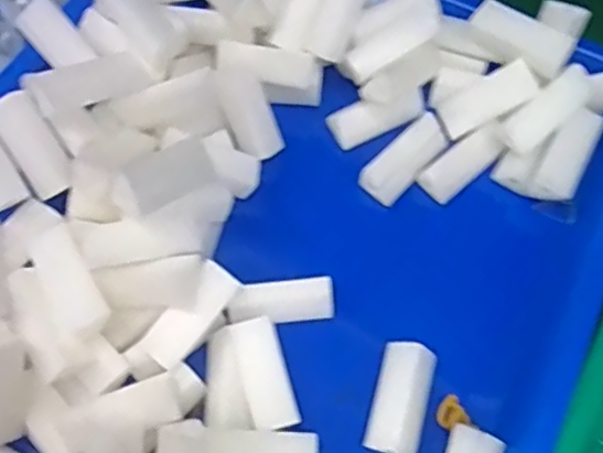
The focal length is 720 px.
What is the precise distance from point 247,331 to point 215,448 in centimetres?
4.7

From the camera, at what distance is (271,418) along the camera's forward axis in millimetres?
291

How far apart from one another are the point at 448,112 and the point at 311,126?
67 mm

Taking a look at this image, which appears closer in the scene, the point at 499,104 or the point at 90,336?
the point at 90,336

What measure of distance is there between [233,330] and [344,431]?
0.063 metres

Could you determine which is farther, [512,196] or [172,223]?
[512,196]

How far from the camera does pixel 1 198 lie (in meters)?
0.308

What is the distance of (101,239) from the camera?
0.287m

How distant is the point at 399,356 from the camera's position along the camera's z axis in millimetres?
305

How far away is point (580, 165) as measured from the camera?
32.9 centimetres

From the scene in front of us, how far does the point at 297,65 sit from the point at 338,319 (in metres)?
0.121

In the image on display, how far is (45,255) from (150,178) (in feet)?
0.183

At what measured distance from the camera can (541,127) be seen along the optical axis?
33.1cm

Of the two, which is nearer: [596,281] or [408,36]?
[596,281]

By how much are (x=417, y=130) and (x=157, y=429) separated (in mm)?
179

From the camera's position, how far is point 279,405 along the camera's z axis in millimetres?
292

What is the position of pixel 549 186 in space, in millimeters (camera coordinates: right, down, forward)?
(112, -18, 326)

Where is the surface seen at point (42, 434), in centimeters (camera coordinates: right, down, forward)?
(-10.2, 8.2, 28.3)

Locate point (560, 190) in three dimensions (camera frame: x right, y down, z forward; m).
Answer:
(0.117, -0.016, 0.327)

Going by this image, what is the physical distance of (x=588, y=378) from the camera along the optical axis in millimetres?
290

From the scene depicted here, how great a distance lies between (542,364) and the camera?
0.979 ft
